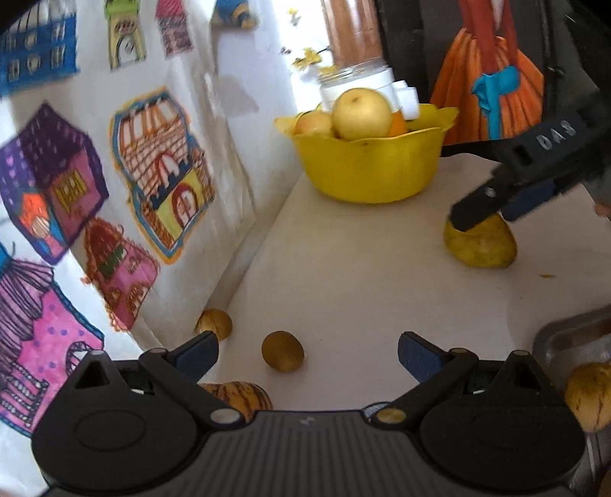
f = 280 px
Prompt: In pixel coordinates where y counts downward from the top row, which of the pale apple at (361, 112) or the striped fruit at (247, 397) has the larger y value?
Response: The striped fruit

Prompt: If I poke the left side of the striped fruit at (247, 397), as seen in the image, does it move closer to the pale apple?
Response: Yes

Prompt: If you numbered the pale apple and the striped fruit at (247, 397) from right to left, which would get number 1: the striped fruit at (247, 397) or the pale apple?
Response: The pale apple

